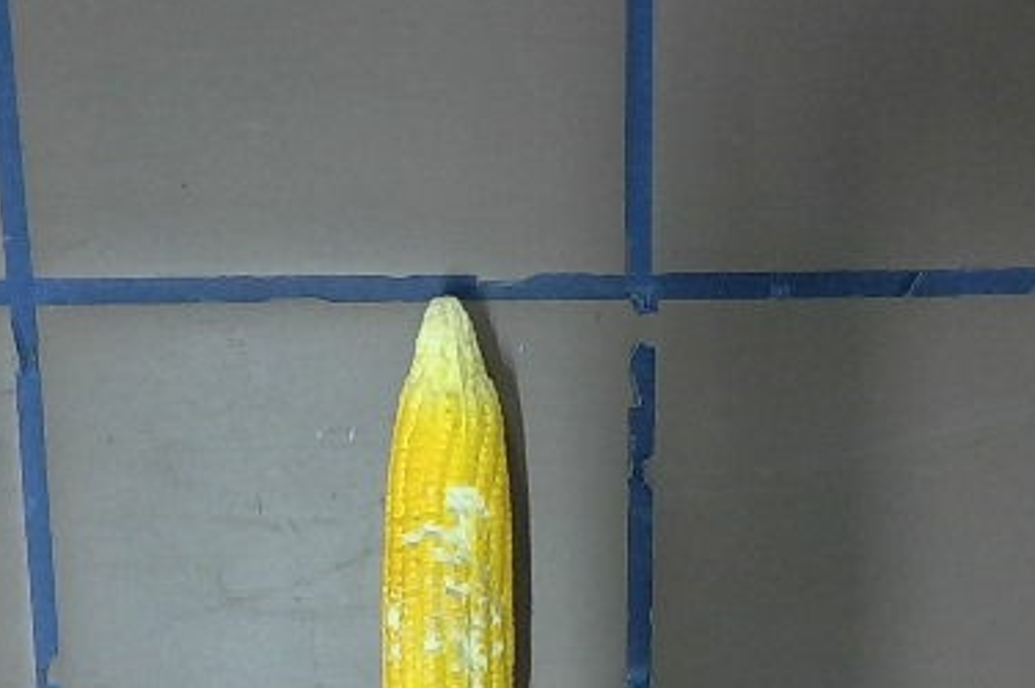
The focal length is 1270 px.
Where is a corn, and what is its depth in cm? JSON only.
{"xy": [450, 527], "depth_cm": 46.1}
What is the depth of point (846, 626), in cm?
51.1
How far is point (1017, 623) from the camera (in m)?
0.509
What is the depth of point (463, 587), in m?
0.465
